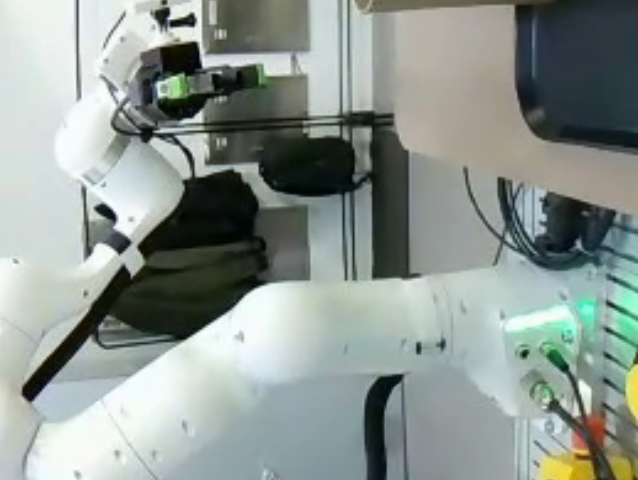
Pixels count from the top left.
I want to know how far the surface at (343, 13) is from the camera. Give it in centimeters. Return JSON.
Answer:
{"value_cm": 436.2}
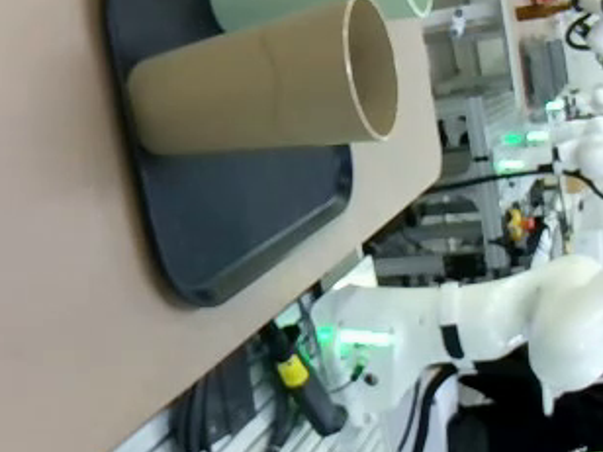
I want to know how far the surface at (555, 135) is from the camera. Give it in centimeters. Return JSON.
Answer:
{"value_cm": 248.4}
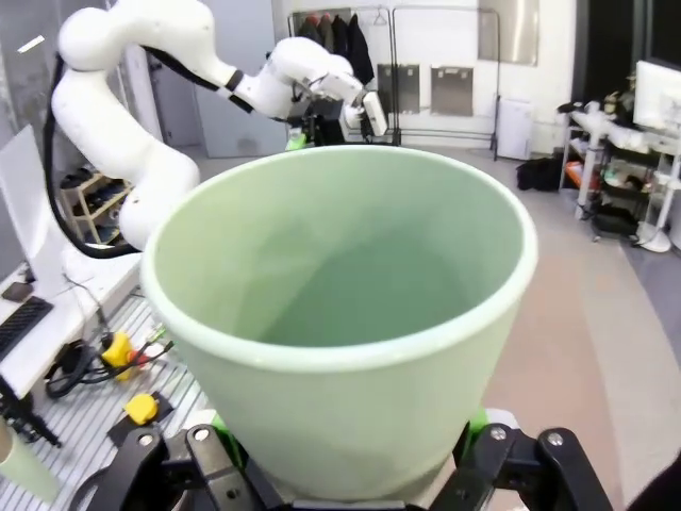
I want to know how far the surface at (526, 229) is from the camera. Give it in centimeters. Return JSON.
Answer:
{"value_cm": 7.4}
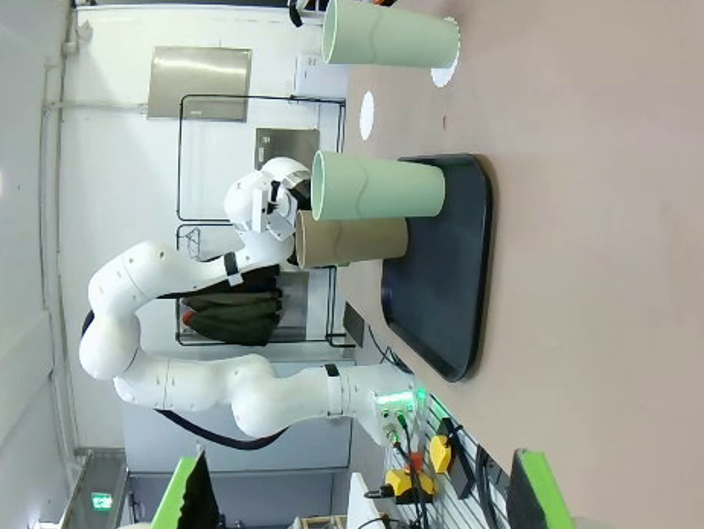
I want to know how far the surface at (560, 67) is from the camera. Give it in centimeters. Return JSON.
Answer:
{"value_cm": 44.3}
